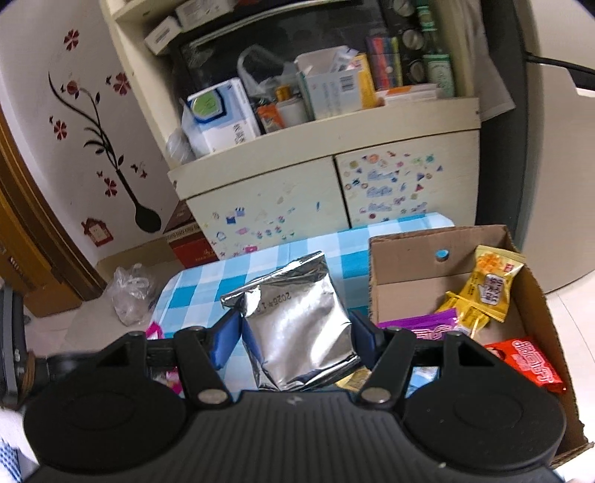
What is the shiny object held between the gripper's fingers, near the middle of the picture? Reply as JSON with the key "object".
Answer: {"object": "silver foil packet"}
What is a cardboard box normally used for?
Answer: storing or carrying things
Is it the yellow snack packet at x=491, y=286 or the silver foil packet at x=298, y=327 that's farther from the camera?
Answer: yellow snack packet
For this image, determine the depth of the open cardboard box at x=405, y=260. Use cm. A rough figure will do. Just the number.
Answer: 33
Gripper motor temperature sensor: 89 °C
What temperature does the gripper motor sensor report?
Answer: The gripper motor sensor reports 89 °C.
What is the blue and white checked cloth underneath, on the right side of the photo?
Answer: an open cardboard box
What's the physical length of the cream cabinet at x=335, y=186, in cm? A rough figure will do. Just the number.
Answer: 26
